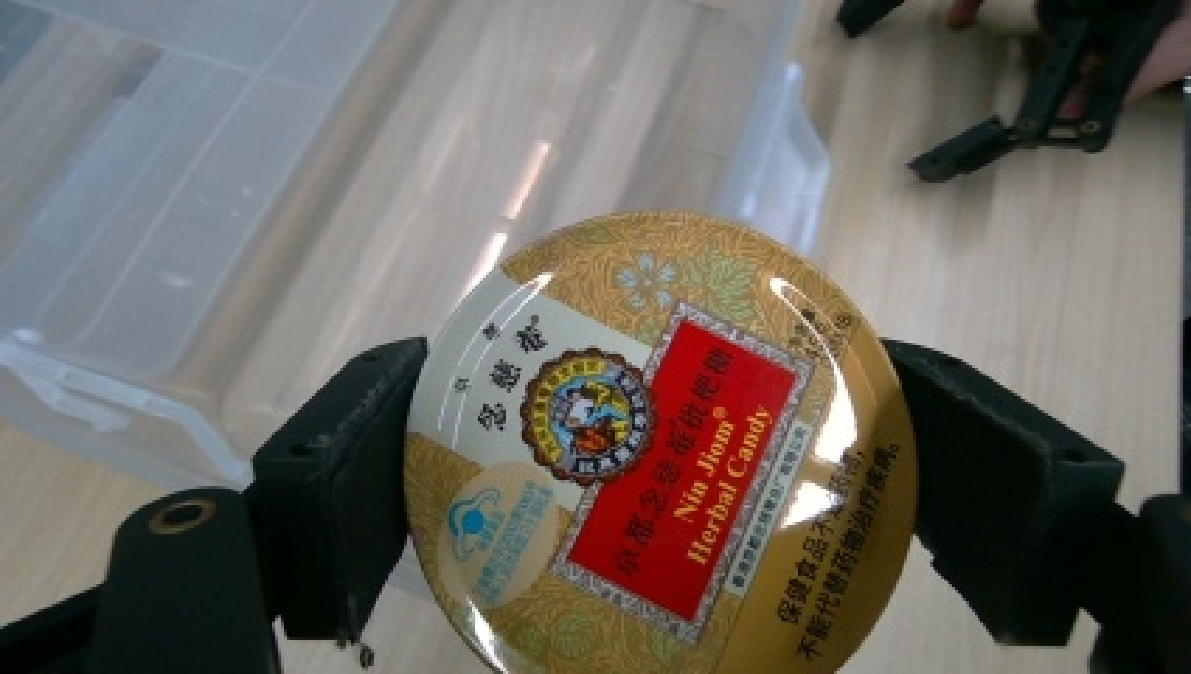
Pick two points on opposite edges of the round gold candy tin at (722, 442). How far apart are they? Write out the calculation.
Actual size ~ 6.7 cm
Opposite edges: (408, 442), (911, 442)
Size in the image = 911 - 408 = 503 px
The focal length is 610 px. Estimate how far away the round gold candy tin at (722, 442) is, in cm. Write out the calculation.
Depth = focal length * actual size / size in the image = 610 * 6.7 / 503 = 8.1 cm
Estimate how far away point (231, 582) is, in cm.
5.4
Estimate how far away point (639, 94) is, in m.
0.32
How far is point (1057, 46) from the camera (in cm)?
25.5
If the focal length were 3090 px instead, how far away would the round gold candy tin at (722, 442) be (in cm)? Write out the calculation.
Depth = focal length * actual size / size in the image = 3090 * 6.7 / 503 = 41.2 cm
